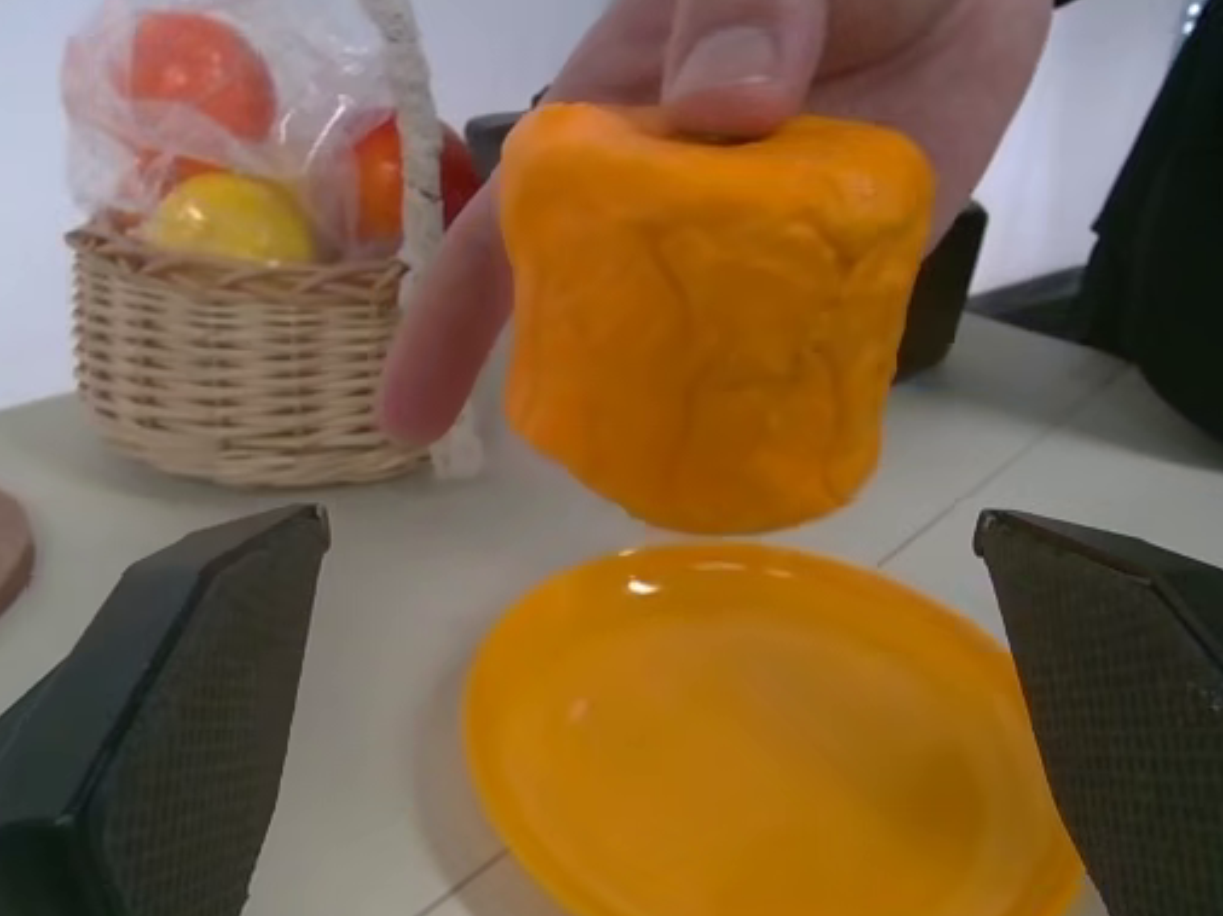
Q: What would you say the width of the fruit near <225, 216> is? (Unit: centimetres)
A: ~3.3 centimetres.
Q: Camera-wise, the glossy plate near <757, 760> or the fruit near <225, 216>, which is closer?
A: The glossy plate.
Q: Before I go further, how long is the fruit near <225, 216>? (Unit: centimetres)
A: ~5.8 centimetres.
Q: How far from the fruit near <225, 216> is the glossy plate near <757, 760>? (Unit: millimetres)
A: ~297 millimetres.
